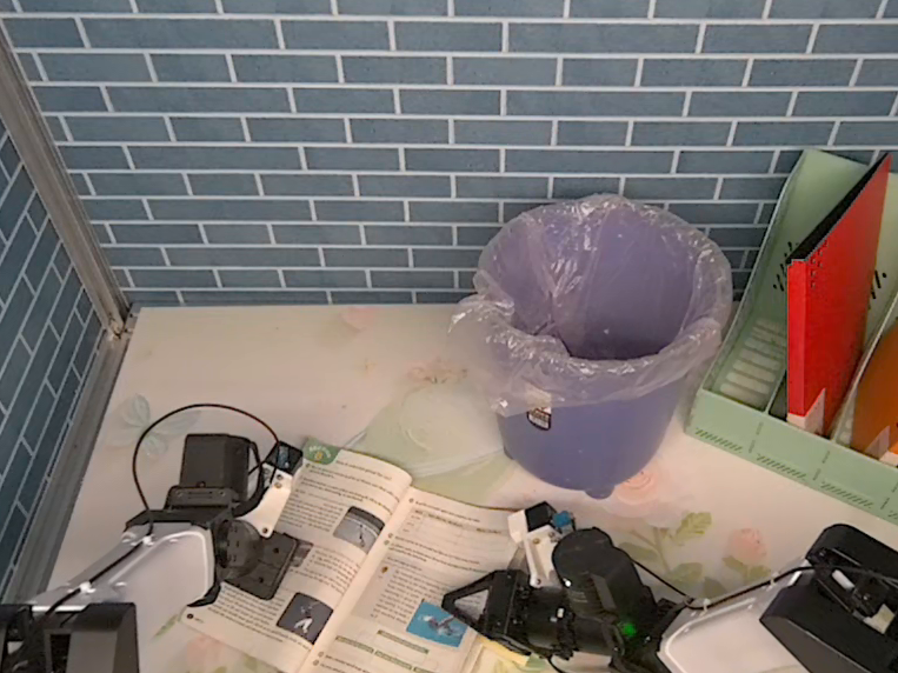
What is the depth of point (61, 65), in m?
0.979
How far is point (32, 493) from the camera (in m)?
1.062
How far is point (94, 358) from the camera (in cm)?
122.9
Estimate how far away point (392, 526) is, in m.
0.998
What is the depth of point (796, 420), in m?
1.002
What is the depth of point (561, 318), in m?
1.044
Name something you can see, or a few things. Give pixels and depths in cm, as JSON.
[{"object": "clear plastic bin liner", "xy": [581, 298], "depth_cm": 102.5}, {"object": "red folder", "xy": [831, 278], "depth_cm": 88.4}, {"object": "purple trash bin", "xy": [594, 313], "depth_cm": 104.5}]
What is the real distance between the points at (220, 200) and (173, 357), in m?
0.226
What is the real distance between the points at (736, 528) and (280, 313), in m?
0.689
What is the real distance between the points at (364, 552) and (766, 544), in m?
0.461
